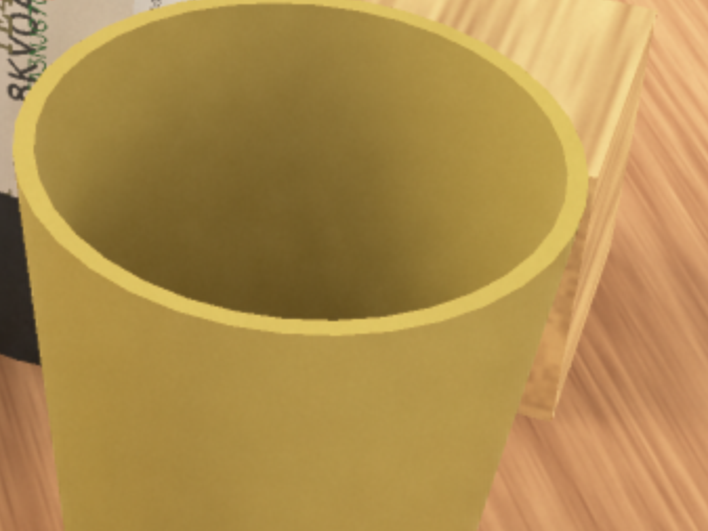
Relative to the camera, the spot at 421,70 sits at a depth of 39 cm.
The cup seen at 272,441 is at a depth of 34 cm.
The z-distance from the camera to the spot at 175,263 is 41 cm.
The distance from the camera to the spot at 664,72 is 59 cm.
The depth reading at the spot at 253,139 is 40 cm.
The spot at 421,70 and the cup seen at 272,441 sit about 8 cm from each other.
